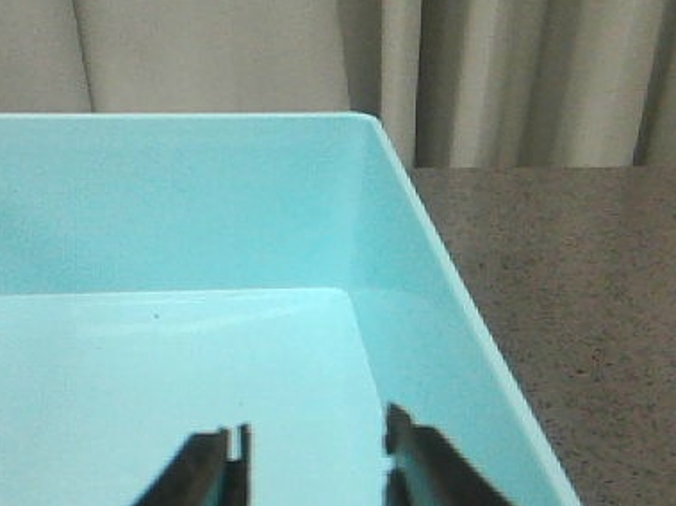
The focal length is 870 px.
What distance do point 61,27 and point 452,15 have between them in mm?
275

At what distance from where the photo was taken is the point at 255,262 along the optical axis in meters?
0.472

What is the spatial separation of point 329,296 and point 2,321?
0.171 meters

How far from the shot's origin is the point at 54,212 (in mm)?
446

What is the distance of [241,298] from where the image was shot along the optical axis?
47.1 centimetres

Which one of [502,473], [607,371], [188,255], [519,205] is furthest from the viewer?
[519,205]

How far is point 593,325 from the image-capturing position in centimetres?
47.1

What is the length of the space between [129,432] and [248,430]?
0.051 m

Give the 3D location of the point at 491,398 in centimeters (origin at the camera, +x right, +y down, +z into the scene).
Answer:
(4.4, 4.2, 25.1)

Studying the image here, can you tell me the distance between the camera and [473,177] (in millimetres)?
653

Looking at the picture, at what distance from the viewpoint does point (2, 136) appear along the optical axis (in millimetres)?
427

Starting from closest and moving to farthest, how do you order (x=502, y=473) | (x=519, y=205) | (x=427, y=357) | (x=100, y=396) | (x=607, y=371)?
(x=502, y=473), (x=427, y=357), (x=100, y=396), (x=607, y=371), (x=519, y=205)

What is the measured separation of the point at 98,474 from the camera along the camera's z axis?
1.134ft

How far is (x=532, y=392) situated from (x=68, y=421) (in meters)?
0.211

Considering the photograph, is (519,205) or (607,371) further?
(519,205)

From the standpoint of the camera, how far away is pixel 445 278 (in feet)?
0.988

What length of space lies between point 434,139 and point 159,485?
2.000ft

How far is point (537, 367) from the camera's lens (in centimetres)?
43.2

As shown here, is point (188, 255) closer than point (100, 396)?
No

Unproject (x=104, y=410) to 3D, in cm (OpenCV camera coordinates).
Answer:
(-10.3, 7.0, 38.2)

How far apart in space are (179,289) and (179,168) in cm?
7.0

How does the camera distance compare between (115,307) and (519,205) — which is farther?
(519,205)

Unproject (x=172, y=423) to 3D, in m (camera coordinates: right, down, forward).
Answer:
(-0.072, 0.074, 0.376)
